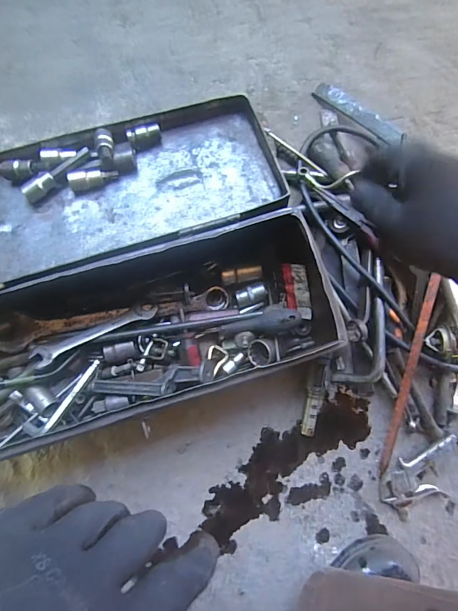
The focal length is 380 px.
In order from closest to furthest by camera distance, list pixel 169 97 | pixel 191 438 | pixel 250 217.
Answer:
1. pixel 250 217
2. pixel 191 438
3. pixel 169 97

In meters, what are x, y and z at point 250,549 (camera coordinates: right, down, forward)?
(0.028, 0.318, 0.492)

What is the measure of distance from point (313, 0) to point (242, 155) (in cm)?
37.3

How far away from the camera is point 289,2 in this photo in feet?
1.978

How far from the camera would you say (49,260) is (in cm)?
40.7

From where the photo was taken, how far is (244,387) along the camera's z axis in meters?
0.524

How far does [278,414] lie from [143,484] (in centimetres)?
20.1

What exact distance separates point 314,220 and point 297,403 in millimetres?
255

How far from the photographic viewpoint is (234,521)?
0.495 m

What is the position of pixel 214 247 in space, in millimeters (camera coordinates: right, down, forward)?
(-20, -78, 507)

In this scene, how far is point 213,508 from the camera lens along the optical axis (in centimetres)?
49.4

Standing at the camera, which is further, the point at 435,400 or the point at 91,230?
the point at 435,400

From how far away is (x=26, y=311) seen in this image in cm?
47.6

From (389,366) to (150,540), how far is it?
1.357 ft

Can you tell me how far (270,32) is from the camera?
0.591 meters

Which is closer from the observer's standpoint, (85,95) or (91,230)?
(91,230)

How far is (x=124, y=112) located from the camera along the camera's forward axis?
55.5 centimetres

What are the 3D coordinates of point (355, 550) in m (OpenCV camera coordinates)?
(0.163, 0.317, 0.486)

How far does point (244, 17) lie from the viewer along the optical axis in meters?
0.590

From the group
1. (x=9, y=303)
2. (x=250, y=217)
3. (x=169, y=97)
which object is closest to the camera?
(x=250, y=217)

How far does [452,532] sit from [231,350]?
1.291 feet

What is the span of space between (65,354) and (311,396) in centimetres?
31.8

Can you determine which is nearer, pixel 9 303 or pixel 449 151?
pixel 9 303
